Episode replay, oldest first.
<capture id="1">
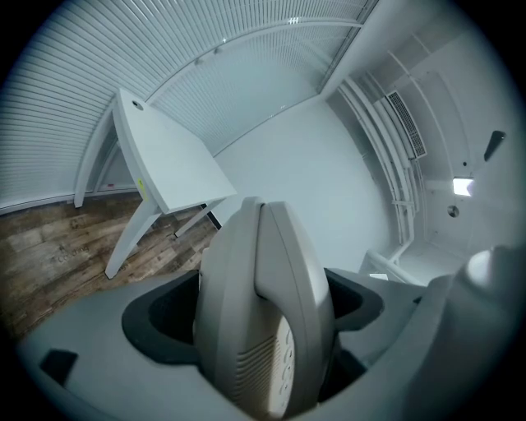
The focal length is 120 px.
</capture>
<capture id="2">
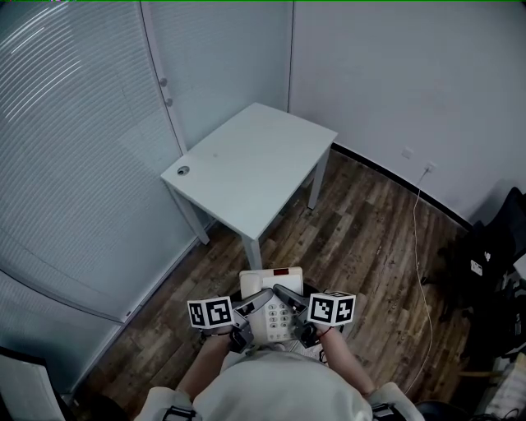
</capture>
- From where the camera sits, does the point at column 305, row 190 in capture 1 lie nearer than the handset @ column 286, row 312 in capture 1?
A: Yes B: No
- B
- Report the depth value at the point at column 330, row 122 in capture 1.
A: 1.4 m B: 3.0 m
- A
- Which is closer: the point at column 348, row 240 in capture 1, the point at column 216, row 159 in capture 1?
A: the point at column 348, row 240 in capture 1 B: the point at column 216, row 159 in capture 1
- B
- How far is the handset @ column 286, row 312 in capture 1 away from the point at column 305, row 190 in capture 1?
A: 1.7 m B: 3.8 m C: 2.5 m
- A
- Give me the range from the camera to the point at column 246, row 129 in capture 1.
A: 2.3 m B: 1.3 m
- B
